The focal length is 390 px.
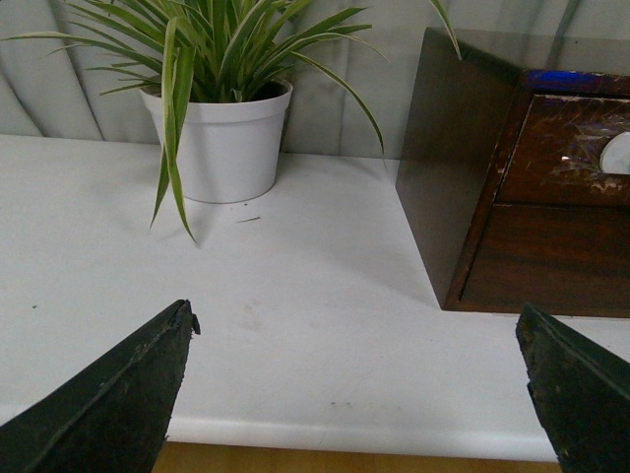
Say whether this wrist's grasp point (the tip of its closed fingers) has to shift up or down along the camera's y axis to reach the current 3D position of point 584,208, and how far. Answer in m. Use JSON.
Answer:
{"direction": "up", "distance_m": 0.044}

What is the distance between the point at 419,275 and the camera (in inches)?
15.71

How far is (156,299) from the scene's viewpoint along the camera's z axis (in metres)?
0.345

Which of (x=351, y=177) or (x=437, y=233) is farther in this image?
(x=351, y=177)

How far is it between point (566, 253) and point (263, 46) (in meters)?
0.370

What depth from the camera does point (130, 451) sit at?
7.4cm

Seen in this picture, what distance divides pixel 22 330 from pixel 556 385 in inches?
14.24

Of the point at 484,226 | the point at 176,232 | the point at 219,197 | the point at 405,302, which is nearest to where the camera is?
the point at 484,226

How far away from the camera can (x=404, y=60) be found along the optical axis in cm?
53.5

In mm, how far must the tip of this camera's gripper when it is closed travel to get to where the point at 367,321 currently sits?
246

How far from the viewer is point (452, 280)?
0.335m

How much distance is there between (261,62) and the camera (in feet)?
1.475

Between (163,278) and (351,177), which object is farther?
(351,177)

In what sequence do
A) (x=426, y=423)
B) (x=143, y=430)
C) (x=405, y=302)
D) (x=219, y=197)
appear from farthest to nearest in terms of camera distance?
(x=219, y=197), (x=405, y=302), (x=426, y=423), (x=143, y=430)

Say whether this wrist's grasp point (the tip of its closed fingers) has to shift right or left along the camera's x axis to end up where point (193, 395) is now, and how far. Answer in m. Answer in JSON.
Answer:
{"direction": "left", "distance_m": 0.094}

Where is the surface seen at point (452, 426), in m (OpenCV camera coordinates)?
(0.093, 0.124, 0.263)

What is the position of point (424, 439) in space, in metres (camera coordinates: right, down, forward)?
(0.072, 0.129, 0.256)

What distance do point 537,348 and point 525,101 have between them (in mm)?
216

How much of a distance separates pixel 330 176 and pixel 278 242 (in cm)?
18.9

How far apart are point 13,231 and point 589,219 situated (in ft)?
1.784

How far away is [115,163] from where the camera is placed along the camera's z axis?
0.566m

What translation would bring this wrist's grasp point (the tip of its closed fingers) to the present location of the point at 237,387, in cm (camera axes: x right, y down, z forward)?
(-6.5, 8.4, 17.4)

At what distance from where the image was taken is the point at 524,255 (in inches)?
12.47

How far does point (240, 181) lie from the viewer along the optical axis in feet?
1.581

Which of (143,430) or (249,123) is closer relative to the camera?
(143,430)

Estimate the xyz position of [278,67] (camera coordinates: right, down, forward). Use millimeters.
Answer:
(-45, -212, 476)

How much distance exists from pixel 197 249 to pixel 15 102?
437 mm
